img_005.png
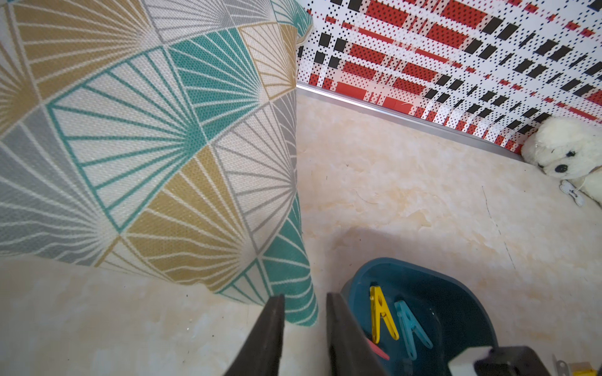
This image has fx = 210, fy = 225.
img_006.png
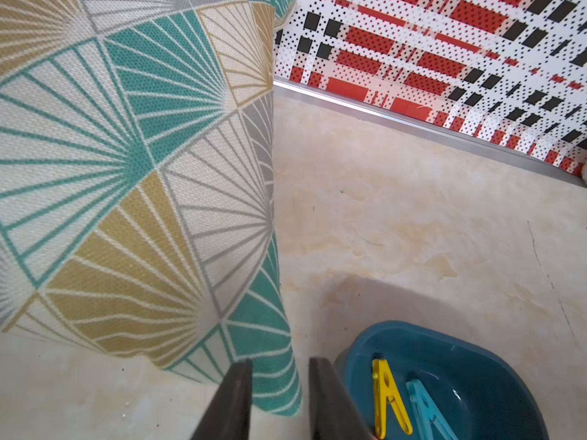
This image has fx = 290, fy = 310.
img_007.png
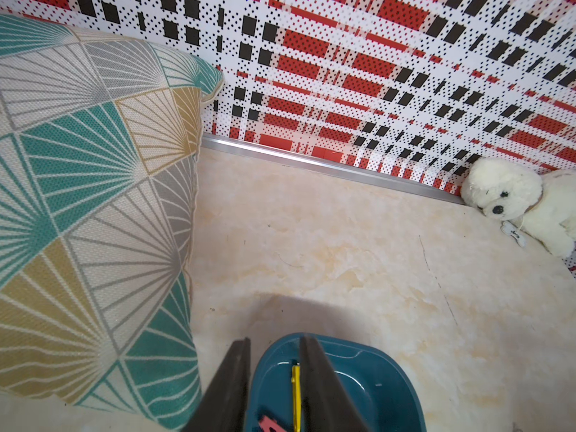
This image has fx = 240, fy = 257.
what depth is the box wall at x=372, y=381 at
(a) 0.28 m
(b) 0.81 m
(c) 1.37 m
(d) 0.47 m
a

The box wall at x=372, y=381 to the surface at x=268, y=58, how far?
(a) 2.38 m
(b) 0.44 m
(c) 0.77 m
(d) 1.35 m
b

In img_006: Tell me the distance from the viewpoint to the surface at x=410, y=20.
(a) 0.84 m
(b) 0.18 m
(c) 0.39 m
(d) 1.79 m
c

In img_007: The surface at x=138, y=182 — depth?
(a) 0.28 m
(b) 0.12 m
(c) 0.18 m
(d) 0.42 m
c

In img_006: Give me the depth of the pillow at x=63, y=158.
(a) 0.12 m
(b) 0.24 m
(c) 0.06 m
a

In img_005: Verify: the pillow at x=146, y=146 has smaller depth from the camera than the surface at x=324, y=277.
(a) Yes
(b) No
a

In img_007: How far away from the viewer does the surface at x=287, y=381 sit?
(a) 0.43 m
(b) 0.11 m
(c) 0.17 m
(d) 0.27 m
d

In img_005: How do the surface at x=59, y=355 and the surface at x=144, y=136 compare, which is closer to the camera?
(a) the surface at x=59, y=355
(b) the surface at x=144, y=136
b

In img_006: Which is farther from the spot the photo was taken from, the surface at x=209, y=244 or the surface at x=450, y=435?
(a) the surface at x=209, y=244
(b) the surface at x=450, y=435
b

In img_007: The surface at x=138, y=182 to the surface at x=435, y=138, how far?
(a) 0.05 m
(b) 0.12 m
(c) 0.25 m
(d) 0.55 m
d

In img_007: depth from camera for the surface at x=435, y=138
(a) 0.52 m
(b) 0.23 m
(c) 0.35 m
a

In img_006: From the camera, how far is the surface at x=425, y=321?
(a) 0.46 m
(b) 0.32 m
b

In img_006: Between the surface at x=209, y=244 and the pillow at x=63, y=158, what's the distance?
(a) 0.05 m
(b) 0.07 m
b

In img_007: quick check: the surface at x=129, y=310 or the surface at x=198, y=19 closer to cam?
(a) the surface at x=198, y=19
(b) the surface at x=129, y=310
b

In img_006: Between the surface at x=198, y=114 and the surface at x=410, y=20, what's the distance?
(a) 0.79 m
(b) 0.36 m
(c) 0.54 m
b

